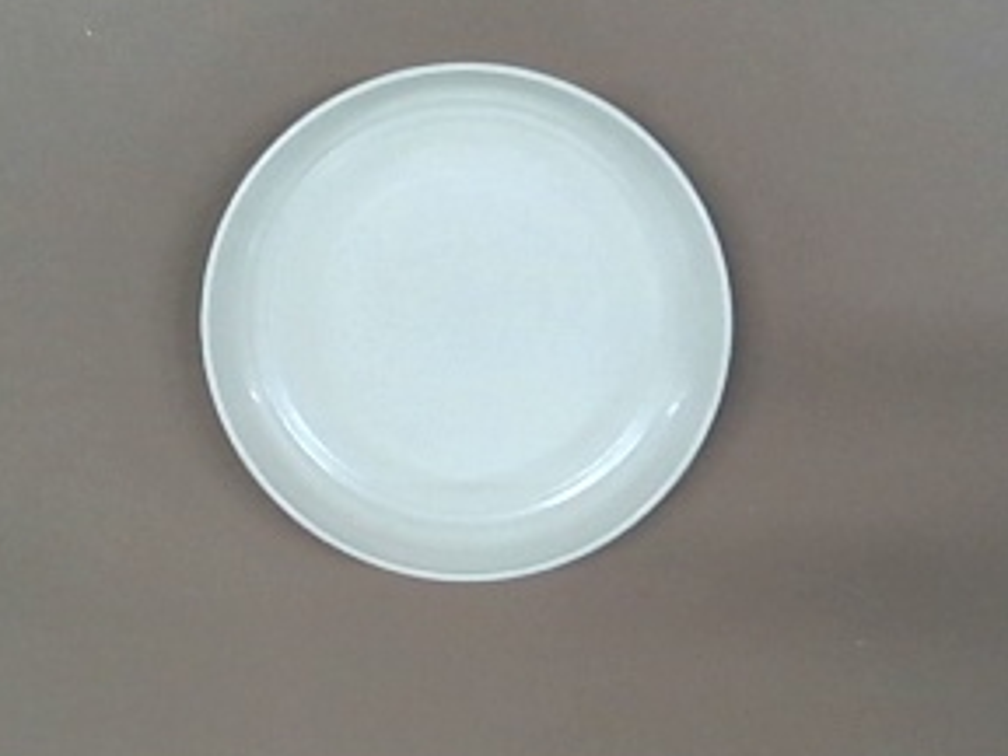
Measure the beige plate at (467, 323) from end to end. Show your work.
Real size ≈ 20.0 cm
Endpoints: (201, 322), (733, 322)
Size in pixels = 733 − 201 = 532 px
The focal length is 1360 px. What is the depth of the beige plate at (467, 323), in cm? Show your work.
Distance = focal length × real size / size in pixels = 1360 × 20.0 / 532 = 51.1 cm
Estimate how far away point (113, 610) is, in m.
0.563
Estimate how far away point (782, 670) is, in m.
0.575
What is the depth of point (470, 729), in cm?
58.0
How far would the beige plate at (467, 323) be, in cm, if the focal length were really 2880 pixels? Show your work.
Distance = focal length × real size / size in pixels = 2880 × 20.0 / 532 = 108.3 cm
